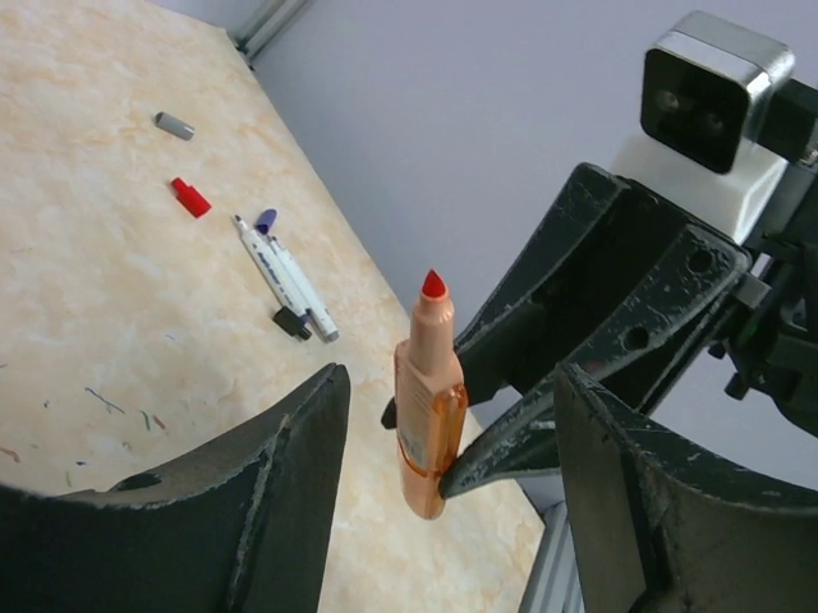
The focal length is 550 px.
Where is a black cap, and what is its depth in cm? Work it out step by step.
Pixel: (284, 318)
Edge pixels: (276, 312), (309, 338)
Size in pixels = √((309 - 276)² + (338 - 312)²) = 42 px
Physical size ≈ 3.5 cm
Distance from the camera = focal length × physical size / size in pixels = 550 × 3.5 / 42 = 45.8 cm
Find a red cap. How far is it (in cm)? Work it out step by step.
Pixel: (191, 198)
Edge pixels: (172, 181), (204, 212)
Size in pixels = √((204 - 172)² + (212 - 181)²) = 45 px
Physical size ≈ 3.5 cm
Distance from the camera = focal length × physical size / size in pixels = 550 × 3.5 / 45 = 42.8 cm
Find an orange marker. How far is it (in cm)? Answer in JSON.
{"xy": [431, 395], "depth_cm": 14.7}
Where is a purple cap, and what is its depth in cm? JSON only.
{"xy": [266, 222], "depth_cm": 50.6}
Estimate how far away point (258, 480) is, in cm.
7.9
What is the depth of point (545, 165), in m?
0.64
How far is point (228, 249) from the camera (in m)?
0.46
